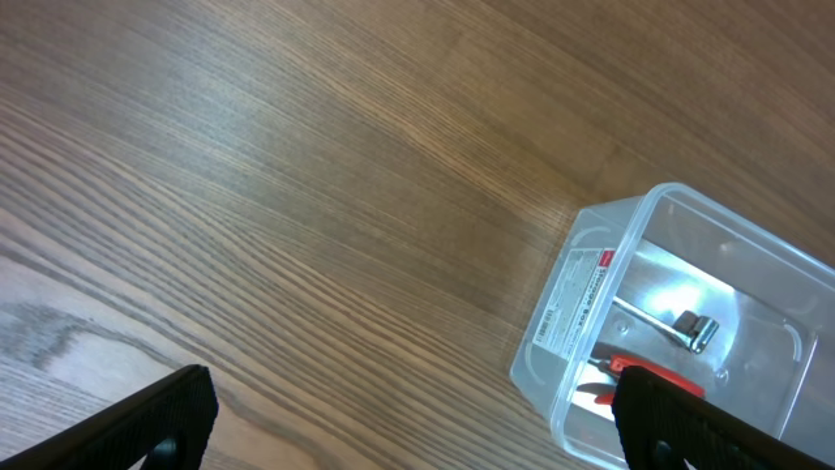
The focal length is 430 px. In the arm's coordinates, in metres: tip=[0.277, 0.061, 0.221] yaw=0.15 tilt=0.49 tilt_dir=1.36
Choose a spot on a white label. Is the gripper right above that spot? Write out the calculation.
White label: at (583, 272)
Where the gripper would land: (359, 279)
Offset right in the image ≈ 0.154 m
Offset up in the image ≈ 0.010 m
Image right, in the arm's axes = (cos(yaw), sin(yaw)) = (cos(0.15), sin(0.15)) = (0.989, 0.149)
Image up, in the arm's axes = (-sin(yaw), cos(yaw)) = (-0.149, 0.989)
Move = offset right × image right + offset up × image up = 0.154 × (0.989, 0.149) + 0.010 × (-0.149, 0.989) = (0.151, 0.033) m
New position = tip + move = (0.277, 0.061) + (0.151, 0.033) = (0.428, 0.094) m
Length of the move = √(0.151² + 0.033²) = 0.155 m
Lined up (within 0.02 m)? 0.155 ≥ 0.02, so no
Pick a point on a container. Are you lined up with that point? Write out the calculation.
Container: at (662, 252)
Where the gripper would land: (359, 279)
Offset right in the image ≈ 0.267 m
Offset up in the image ≈ 0.021 m
Image right, in the arm's axes = (cos(yaw), sin(yaw)) = (cos(0.15), sin(0.15)) = (0.989, 0.149)
Image up, in the arm's axes = (-sin(yaw), cos(yaw)) = (-0.149, 0.989)
Move = offset right × image right + offset up × image up = 0.267 × (0.989, 0.149) + 0.021 × (-0.149, 0.989) = (0.261, 0.061) m
New position = tip + move = (0.277, 0.061) + (0.261, 0.061) = (0.538, 0.122) m
Length of the move = √(0.261² + 0.061²) = 0.268 m
Lined up (within 0.02 m)? 0.268 ≥ 0.02, so no
